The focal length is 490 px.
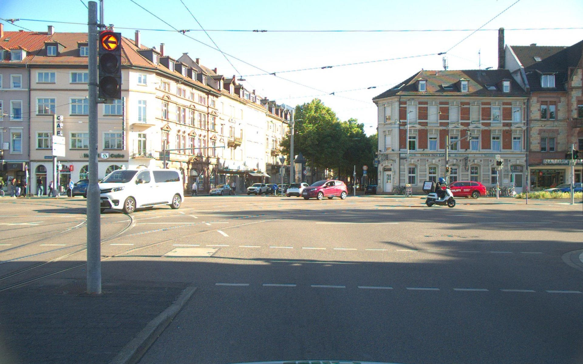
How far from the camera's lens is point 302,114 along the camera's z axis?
69.9 m

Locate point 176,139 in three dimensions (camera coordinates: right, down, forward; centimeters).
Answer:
(-1570, -488, 6426)

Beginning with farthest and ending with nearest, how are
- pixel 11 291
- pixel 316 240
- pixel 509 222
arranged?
pixel 509 222, pixel 316 240, pixel 11 291

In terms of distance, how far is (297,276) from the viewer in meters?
7.59

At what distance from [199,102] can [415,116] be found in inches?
1218

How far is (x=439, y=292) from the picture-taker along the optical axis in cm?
679

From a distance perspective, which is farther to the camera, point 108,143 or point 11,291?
point 108,143

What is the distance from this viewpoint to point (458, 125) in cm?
5774

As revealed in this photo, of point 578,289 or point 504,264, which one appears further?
point 504,264

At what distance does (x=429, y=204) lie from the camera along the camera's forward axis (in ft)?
92.5

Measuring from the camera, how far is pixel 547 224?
55.3 feet

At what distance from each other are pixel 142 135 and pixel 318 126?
25783mm

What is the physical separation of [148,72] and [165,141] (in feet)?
27.6

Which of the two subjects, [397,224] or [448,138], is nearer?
[397,224]

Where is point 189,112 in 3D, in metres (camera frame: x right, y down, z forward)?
(-14.78, -8.74, 67.88)

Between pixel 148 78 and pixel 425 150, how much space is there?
33.8 metres

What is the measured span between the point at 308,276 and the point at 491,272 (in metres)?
3.22

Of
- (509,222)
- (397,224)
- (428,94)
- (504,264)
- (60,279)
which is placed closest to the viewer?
(60,279)

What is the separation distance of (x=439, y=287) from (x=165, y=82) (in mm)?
58601

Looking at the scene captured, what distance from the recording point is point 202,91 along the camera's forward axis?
232 ft

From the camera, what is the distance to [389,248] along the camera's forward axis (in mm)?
10872

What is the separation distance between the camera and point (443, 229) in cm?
1513

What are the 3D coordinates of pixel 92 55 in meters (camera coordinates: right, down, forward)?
(-2.54, -1.47, 6.11)
